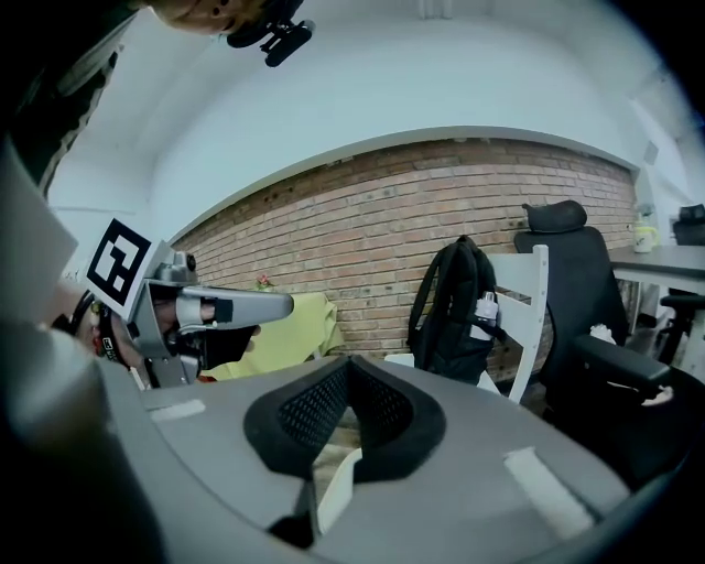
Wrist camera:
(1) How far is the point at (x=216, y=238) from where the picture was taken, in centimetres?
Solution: Roughly 110.0 centimetres.
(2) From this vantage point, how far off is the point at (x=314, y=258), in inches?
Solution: Close to 34.9 inches.
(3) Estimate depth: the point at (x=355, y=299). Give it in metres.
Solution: 0.846 metres.
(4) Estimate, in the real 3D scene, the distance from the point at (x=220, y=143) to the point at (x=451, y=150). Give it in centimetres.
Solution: I'd say 155.1 centimetres.
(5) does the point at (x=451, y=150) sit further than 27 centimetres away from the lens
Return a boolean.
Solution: true
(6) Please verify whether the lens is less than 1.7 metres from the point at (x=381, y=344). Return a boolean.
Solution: true
